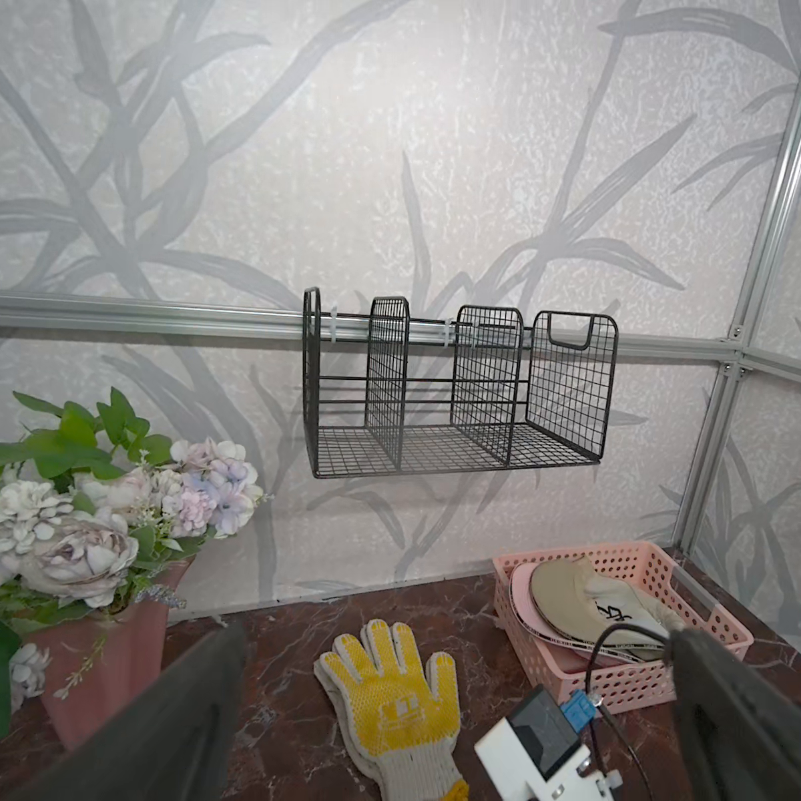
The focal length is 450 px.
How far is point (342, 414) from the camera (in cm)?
62.2
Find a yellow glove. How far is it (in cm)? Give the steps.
Pixel: (401, 719)
Edge pixels: (339, 717), (458, 706)
Size in the image = sqrt((458 - 339)^2 + (717 - 706)^2) = 120 px
Actual size ≈ 13.4 cm
Distance from the camera = focal length * actual size / size in the image = 450 * 13.4 / 120 = 50.2 cm
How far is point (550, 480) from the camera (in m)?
0.81
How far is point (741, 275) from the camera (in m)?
0.82
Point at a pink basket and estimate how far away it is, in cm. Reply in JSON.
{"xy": [633, 685], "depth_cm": 54.0}
